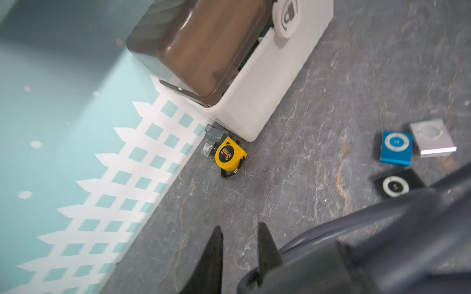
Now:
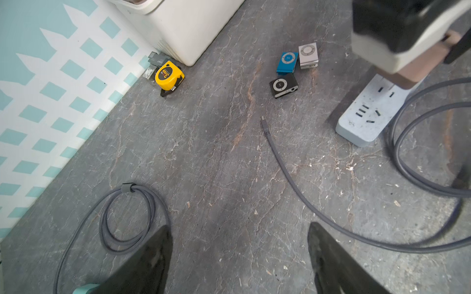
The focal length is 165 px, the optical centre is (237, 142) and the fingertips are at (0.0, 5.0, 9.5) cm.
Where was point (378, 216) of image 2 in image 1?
out of view
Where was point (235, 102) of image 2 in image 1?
[320, 197]
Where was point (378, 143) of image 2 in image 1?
out of view
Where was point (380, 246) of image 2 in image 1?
out of view
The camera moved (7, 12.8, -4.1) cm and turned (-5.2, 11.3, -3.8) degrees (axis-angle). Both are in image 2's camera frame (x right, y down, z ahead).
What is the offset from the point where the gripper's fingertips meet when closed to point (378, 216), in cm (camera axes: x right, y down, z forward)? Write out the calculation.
Match in image 1: out of view, so can't triangulate
Estimated depth ≈ 18.9 cm
Right of the camera ≈ 16.1 cm
Down from the camera ≈ 8.0 cm
Offset = (right, down, depth) - fingertips = (16.1, 8.0, 18.9) - (0.0, 5.0, 9.5) = (16.1, 3.0, 9.4) cm
Between the fingers? no
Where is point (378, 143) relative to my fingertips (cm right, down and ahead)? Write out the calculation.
Match in image 1: out of view, so can't triangulate
Estimated depth ≈ 21.4 cm
Right of the camera = (x - centre x) * depth / focal length = (378 - 237) * 21.4 / 165 = 18.3 cm
Down from the camera = (y - centre y) * depth / focal length = (143 - 142) * 21.4 / 165 = 0.1 cm
Offset = (right, down, depth) - fingertips = (18.3, 0.1, 21.4) - (0.0, 5.0, 9.5) = (18.3, -4.9, 11.9) cm
Between the fingers? no
